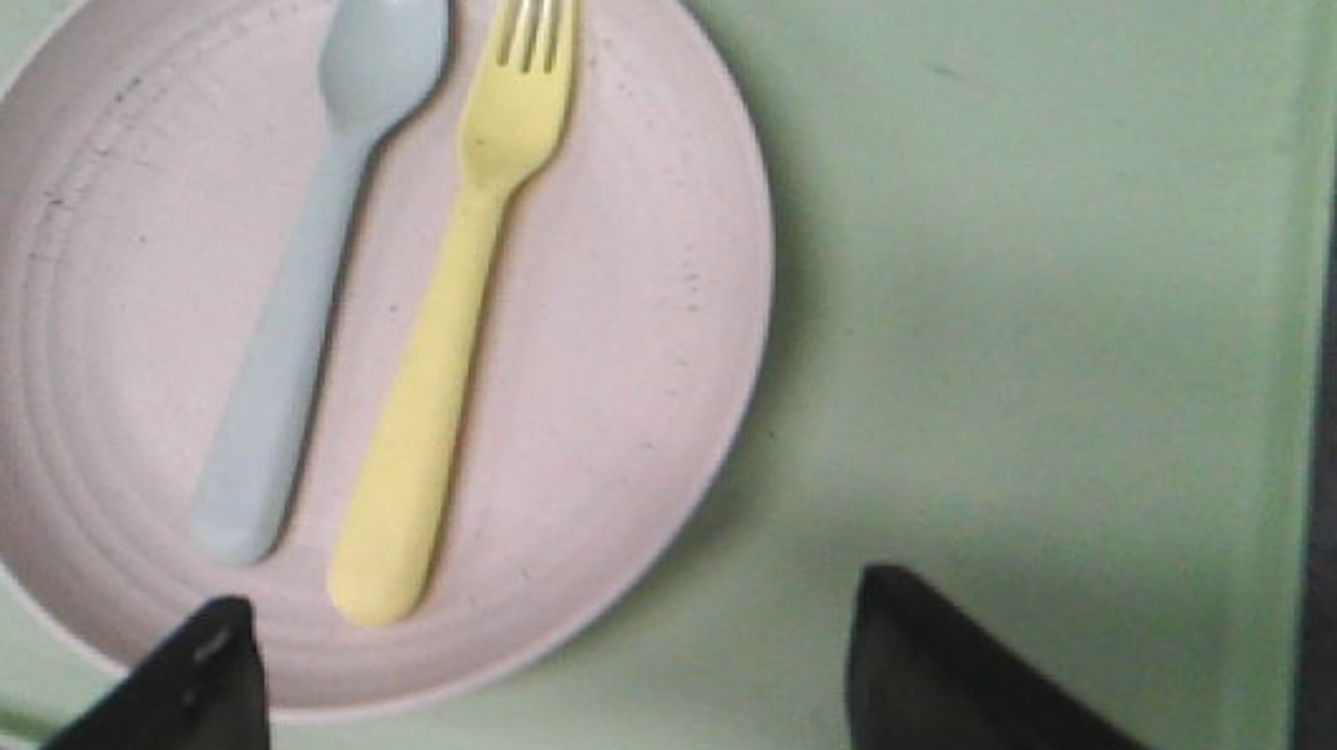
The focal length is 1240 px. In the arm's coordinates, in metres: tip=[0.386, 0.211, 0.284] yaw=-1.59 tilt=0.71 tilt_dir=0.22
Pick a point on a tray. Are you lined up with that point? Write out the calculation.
Tray: pixel (1036, 56)
Spot straight below the gripper: (728, 721)
Gap right in the picture ≈ 0.082 m
Gap up in the picture ≈ 0.151 m
Picture right, in the arm's axes = (cos(yaw), sin(yaw)) = (cos(-1.59), sin(-1.59)) = (-0.019, -1.000)
Picture up, in the arm's axes = (-sin(yaw), cos(yaw)) = (1.000, -0.019)
Move = gap right · picture right + gap up · picture up = 0.082 · (-0.019, -1.000) + 0.151 · (1.000, -0.019) = (0.149, -0.085) m
New position = tip + move = (0.386, 0.211) + (0.149, -0.085) = (0.535, 0.126) m
Length of the move = √(0.149² + (-0.085)²) = 0.172 m
Lined up (within 0.02 m)? 0.172 ≥ 0.02, so no
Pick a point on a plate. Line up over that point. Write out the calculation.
Plate: pixel (129, 190)
Spot straight below the gripper: (728, 721)
Gap right in the picture ≈ -0.147 m
Gap up in the picture ≈ 0.137 m
Picture right, in the arm's axes = (cos(yaw), sin(yaw)) = (cos(-1.59), sin(-1.59)) = (-0.019, -1.000)
Picture up, in the arm's axes = (-sin(yaw), cos(yaw)) = (1.000, -0.019)
Move = gap right · picture right + gap up · picture up = -0.147 · (-0.019, -1.000) + 0.137 · (1.000, -0.019) = (0.140, 0.144) m
New position = tip + move = (0.386, 0.211) + (0.140, 0.144) = (0.526, 0.355) m
Length of the move = √(0.140² + 0.144²) = 0.201 m
Lined up before the move (within 0.02 m)? 0.201 ≥ 0.02, so no
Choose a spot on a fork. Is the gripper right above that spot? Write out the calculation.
Fork: pixel (514, 114)
Spot straight below the gripper: (728, 721)
Gap right in the picture ≈ -0.043 m
Gap up in the picture ≈ 0.146 m
Picture right, in the arm's axes = (cos(yaw), sin(yaw)) = (cos(-1.59), sin(-1.59)) = (-0.019, -1.000)
Picture up, in the arm's axes = (-sin(yaw), cos(yaw)) = (1.000, -0.019)
Move = gap right · picture right + gap up · picture up = -0.043 · (-0.019, -1.000) + 0.146 · (1.000, -0.019) = (0.147, 0.040) m
New position = tip + move = (0.386, 0.211) + (0.147, 0.040) = (0.533, 0.251) m
Length of the move = √(0.147² + 0.040²) = 0.152 m
Lined up (within 0.02 m)? 0.152 ≥ 0.02, so no
